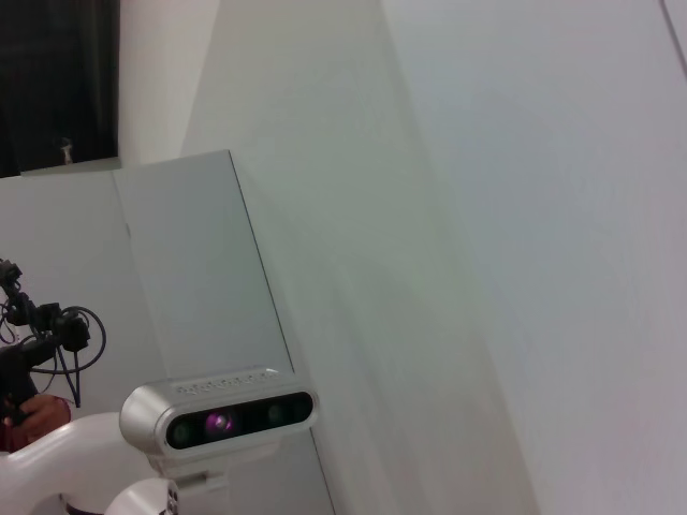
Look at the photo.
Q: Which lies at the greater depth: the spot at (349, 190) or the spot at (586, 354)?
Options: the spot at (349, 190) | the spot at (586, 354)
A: the spot at (349, 190)
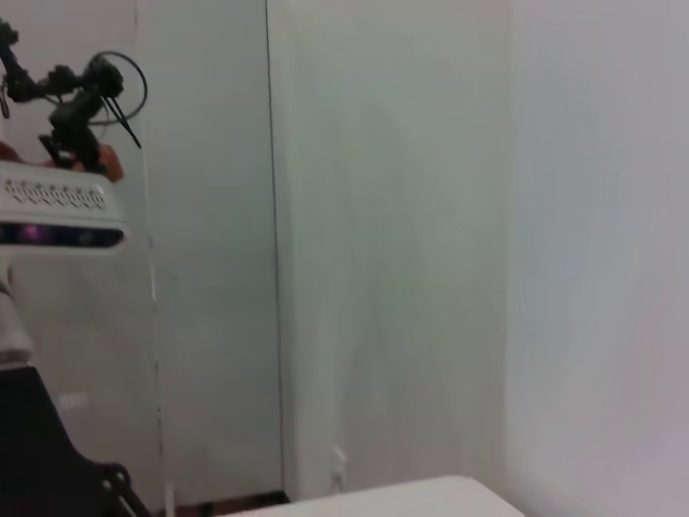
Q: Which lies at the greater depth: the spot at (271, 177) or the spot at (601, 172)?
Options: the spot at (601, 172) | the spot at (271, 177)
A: the spot at (271, 177)
